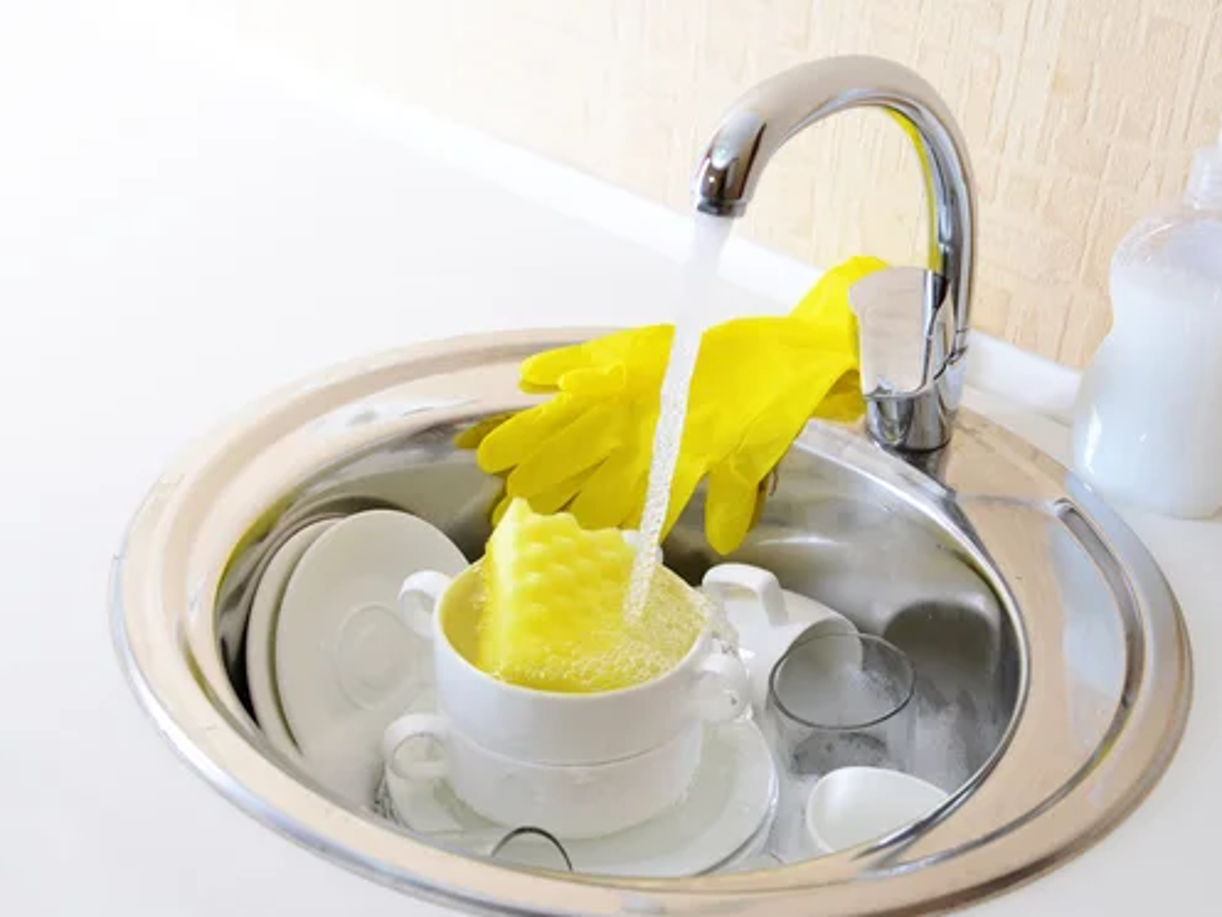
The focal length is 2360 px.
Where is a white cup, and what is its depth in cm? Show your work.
Location: (560, 730)
Edges: (397, 721), (698, 750)
Apparent size = √((698 - 397)² + (750 - 721)²) = 302 px
Actual size ≈ 13.8 cm
Distance = focal length · actual size / apparent size = 2360 · 13.8 / 302 = 107.8 cm
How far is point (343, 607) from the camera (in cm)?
117.4
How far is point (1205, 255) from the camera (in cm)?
110.4
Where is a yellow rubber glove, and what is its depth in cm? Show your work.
Location: (718, 417)
Edges: (491, 472), (856, 353)
Apparent size = √((856 - 491)² + (472 - 353)²) = 384 px
Actual size ≈ 19.7 cm
Distance = focal length · actual size / apparent size = 2360 · 19.7 / 384 = 121.1 cm
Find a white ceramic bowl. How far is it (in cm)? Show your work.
Location: (567, 711)
Edges: (434, 666), (742, 713)
Apparent size = √((742 - 434)² + (713 - 666)²) = 312 px
Actual size ≈ 14.1 cm
Distance = focal length · actual size / apparent size = 2360 · 14.1 / 312 = 106.7 cm
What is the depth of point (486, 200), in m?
1.481
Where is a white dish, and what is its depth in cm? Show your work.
Location: (644, 846)
Edges: (407, 827), (772, 807)
Apparent size = √((772 - 407)² + (827 - 807)²) = 366 px
Actual size ≈ 17.1 cm
Distance = focal length · actual size / apparent size = 2360 · 17.1 / 366 = 110.3 cm
